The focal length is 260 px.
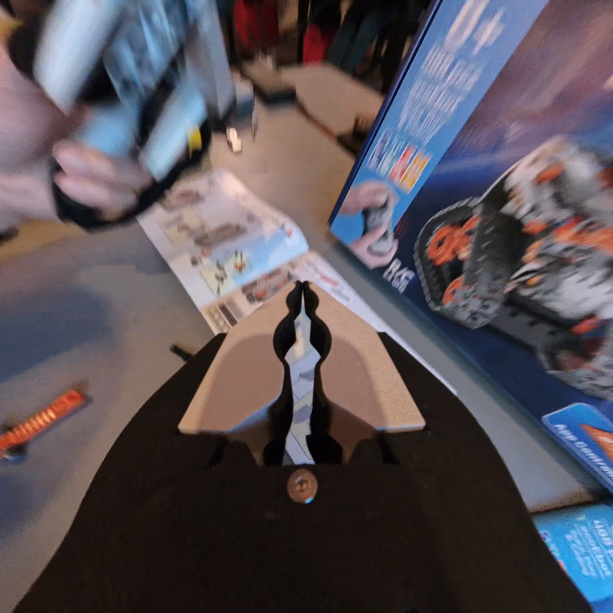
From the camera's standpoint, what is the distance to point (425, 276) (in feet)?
0.654

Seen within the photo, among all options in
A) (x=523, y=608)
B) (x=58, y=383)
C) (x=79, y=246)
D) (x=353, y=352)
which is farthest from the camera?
(x=79, y=246)

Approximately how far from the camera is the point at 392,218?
208 millimetres

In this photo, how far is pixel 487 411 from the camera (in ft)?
0.632

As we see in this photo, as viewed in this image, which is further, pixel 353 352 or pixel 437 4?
pixel 437 4

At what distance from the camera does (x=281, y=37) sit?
289.6 centimetres

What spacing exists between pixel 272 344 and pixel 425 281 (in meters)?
0.155

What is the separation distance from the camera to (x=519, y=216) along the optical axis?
5.95 inches

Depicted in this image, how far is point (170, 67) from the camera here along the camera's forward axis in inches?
4.24

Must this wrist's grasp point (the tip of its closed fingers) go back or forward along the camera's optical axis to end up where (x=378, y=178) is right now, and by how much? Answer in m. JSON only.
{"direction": "forward", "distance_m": 0.055}

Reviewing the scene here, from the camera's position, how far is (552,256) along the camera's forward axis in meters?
0.144

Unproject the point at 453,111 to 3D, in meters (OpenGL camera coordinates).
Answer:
(0.093, 0.124, -0.163)

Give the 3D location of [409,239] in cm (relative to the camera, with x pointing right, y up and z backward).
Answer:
(8.1, 5.3, -20.1)

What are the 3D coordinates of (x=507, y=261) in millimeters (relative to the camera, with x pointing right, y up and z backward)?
(125, 28, -160)

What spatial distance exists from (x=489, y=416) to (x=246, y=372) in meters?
0.200

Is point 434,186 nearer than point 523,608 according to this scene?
No

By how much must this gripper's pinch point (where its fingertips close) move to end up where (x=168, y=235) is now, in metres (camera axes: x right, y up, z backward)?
(-0.142, 0.060, -0.115)

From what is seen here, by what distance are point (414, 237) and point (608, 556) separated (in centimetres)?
22.1

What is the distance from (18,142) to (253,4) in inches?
149.60

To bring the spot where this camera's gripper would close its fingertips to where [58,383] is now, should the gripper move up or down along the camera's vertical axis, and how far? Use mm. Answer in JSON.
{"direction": "down", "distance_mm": 69}

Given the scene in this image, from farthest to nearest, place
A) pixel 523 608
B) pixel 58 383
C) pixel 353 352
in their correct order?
pixel 58 383 > pixel 353 352 > pixel 523 608

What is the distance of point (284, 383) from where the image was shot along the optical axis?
76mm

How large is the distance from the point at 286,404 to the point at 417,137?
7.88 inches

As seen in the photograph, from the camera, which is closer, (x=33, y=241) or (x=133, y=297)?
(x=133, y=297)

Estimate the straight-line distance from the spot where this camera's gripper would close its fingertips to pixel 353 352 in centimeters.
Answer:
7.4

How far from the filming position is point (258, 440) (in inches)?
2.75

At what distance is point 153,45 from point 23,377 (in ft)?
0.760
